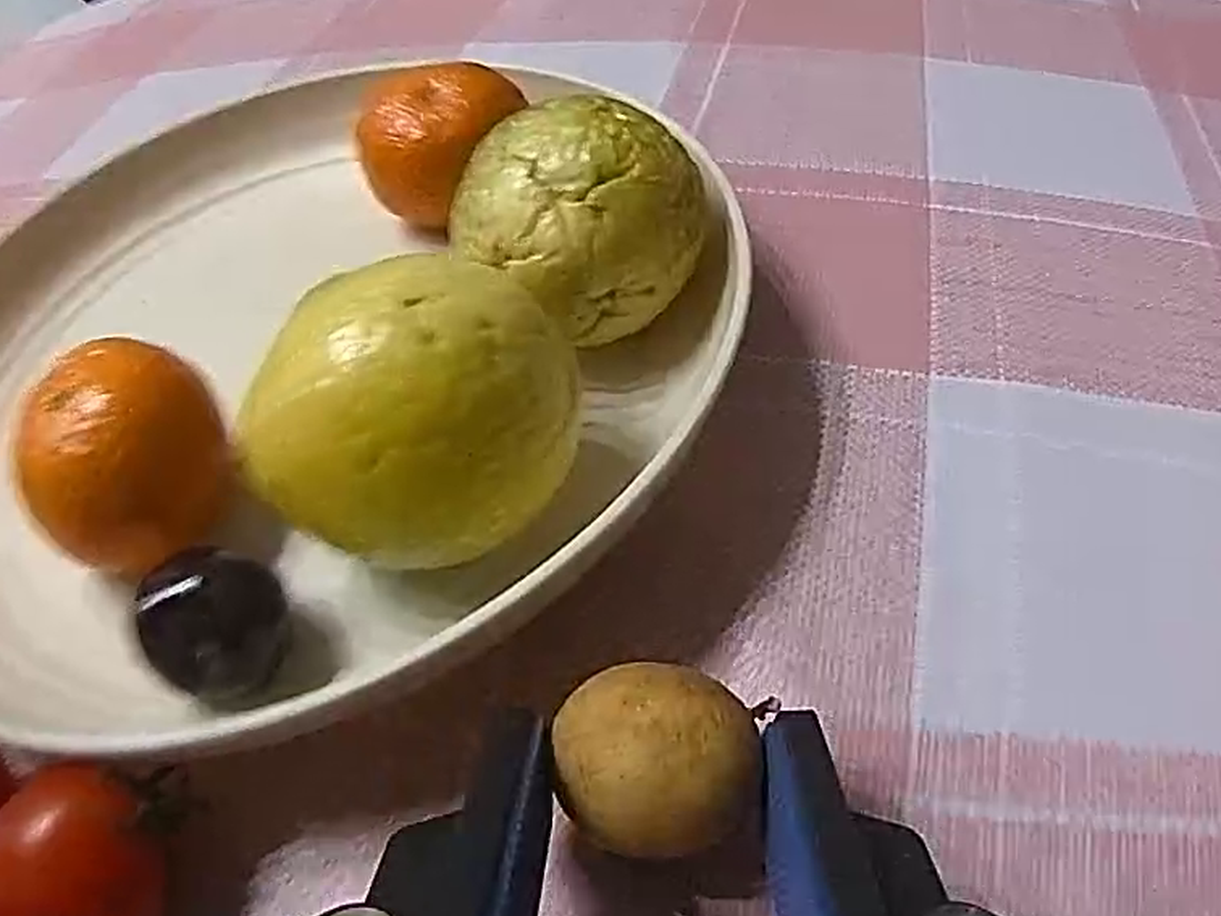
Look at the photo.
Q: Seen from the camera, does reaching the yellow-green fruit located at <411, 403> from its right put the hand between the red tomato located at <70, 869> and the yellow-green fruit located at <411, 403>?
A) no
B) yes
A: A)
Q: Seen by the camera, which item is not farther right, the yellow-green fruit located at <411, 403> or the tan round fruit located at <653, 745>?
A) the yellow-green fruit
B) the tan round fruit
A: A)
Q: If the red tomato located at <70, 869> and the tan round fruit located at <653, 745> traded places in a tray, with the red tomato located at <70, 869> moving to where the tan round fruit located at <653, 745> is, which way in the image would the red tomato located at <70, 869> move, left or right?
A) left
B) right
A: B)
